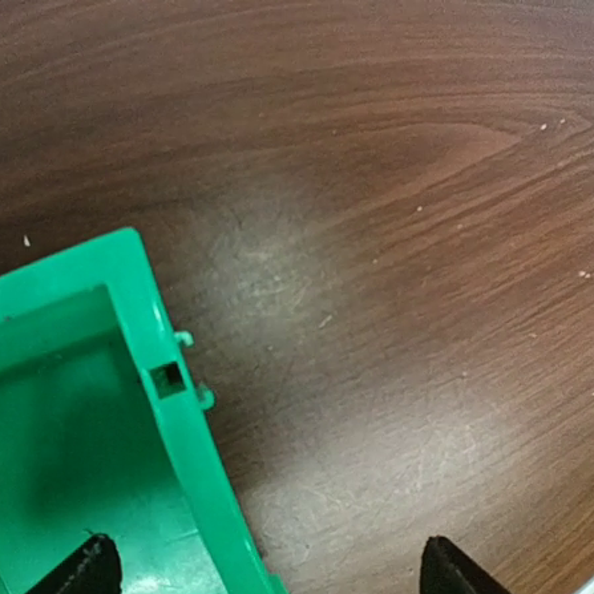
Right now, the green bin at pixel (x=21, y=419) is 11.9 cm from the gripper tips.
